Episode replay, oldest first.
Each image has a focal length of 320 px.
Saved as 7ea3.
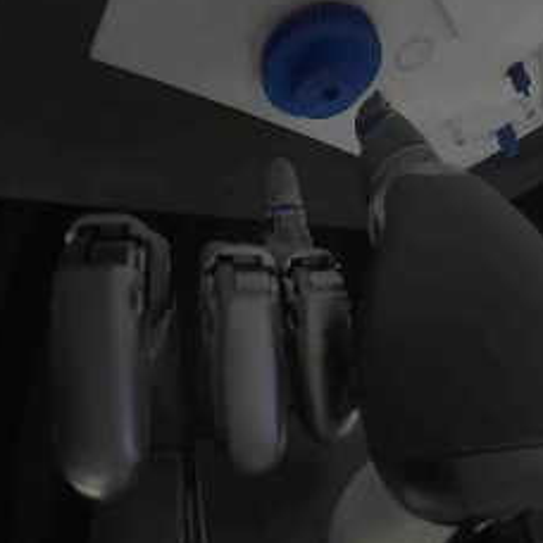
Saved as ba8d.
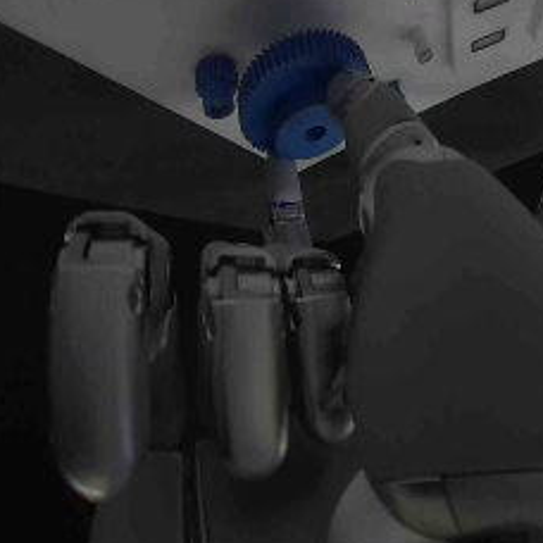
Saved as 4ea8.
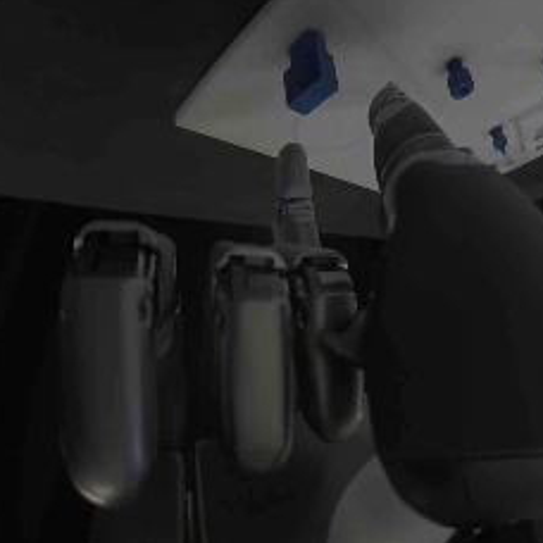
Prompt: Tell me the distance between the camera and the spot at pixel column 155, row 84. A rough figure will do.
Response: about 15 cm

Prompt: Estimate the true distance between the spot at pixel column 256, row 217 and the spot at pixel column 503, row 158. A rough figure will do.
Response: about 30 cm

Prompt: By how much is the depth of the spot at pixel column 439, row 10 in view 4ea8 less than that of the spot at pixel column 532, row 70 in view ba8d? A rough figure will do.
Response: 10 cm

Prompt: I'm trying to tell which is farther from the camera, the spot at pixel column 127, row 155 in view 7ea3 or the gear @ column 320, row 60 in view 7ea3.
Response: the spot at pixel column 127, row 155 in view 7ea3

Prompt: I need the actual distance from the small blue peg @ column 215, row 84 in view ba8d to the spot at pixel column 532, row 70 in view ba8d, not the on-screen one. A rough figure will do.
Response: about 27 cm

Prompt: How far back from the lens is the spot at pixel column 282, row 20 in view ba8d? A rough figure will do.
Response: about 13 cm

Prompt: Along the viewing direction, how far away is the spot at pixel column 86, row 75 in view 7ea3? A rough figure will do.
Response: about 13 cm

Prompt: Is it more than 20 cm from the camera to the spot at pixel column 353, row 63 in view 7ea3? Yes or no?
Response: no

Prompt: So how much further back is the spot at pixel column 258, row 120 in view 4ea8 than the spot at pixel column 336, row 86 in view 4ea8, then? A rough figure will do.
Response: about 6 cm

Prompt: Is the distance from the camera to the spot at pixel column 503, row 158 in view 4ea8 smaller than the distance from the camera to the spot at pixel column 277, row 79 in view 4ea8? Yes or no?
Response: no

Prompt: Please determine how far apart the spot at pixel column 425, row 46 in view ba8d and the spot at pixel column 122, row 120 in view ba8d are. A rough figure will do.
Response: about 18 cm

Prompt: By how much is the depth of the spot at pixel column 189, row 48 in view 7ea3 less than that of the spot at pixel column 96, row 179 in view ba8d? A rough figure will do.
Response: 10 cm

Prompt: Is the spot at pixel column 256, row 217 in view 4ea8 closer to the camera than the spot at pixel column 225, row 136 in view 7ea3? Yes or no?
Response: no

